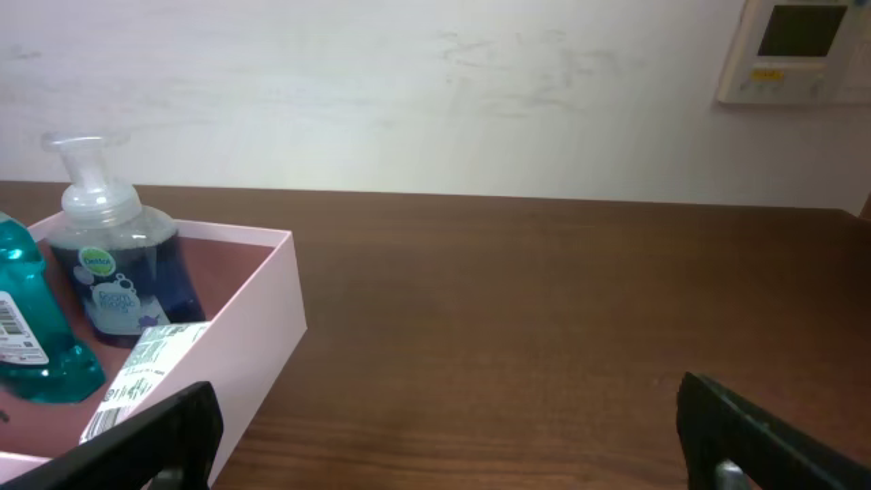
fingertips to the teal bottle, forward component along the gripper's pointing direction only, in cm?
14.9
Could you work out how far sideways the hand has to go to line up with the teal bottle, in cm? Use signs: + is right.
-24.6
